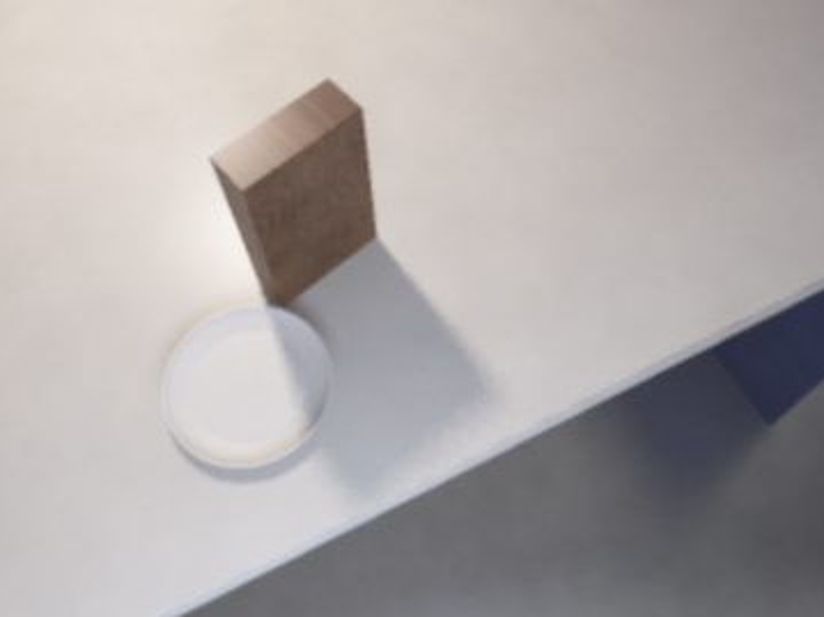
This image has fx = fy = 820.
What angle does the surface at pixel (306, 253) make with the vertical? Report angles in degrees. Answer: 0 deg
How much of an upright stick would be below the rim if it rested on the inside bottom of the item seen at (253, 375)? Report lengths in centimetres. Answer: 0.8cm
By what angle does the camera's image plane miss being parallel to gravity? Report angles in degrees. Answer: 64 deg
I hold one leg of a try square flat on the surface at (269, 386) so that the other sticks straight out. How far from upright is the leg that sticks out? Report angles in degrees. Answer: 0 deg
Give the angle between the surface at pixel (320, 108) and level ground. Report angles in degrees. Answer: 0 deg
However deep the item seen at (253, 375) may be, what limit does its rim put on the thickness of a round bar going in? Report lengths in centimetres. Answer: 13.7cm
